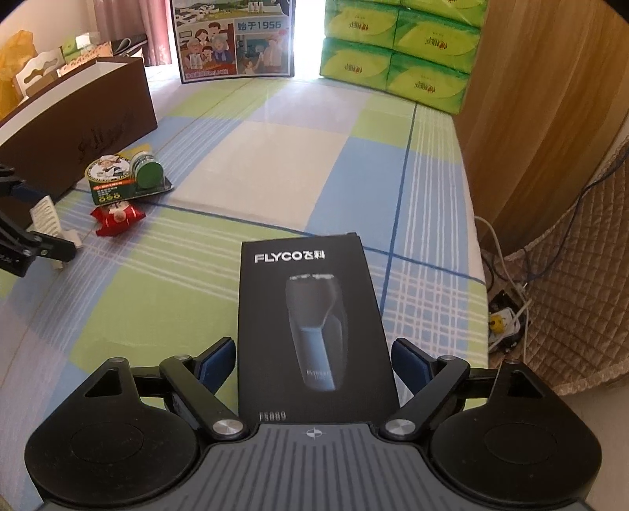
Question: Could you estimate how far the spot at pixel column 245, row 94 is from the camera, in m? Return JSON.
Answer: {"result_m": 0.415}

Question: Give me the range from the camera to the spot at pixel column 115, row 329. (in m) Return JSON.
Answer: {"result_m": 0.191}

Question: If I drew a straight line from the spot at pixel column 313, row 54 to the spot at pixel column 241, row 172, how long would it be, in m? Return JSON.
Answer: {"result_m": 0.366}

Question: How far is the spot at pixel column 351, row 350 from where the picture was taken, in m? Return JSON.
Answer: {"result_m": 0.117}

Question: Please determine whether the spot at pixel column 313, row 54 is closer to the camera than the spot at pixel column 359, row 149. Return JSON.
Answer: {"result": false}

